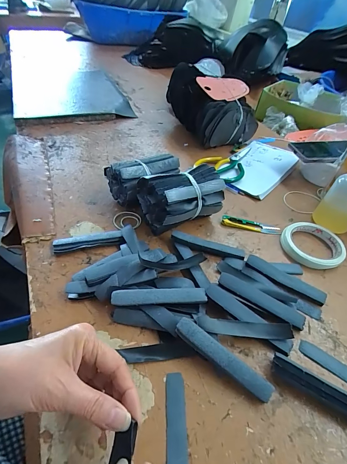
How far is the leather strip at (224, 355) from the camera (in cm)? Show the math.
Opposite edges: (177, 323), (271, 397)
Physical span ≈ 13.0 cm
Span in the image = √((271 − 177)² + (397 − 323)²) = 120 px
Focal length ≈ 270 px
Distance from the camera = focal length × physical span ÷ span in the image = 270 × 13.0 ÷ 120 = 29.2 cm
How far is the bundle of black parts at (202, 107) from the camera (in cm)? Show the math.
Opposite edges: (168, 84), (252, 137)
Physical span ≈ 26.0 cm
Span in the image = √((252 − 168)² + (137 − 84)²) = 99 px
Distance from the camera = focal length × physical span ÷ span in the image = 270 × 26.0 ÷ 99 = 70.9 cm
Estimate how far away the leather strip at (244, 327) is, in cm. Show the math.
Opposite edges: (197, 323), (292, 333)
Physical span ≈ 11.4 cm
Span in the image = √((292 − 197)² + (333 − 323)²) = 96 px
Distance from the camera = focal length × physical span ÷ span in the image = 270 × 11.4 ÷ 96 = 32.1 cm
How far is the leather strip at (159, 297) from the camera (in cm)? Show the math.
Opposite edges: (110, 298), (205, 294)
Physical span ≈ 11.7 cm
Span in the image = √((205 − 110)² + (298 − 294)²) = 95 px
Distance from the camera = focal length × physical span ÷ span in the image = 270 × 11.7 ÷ 95 = 33.3 cm
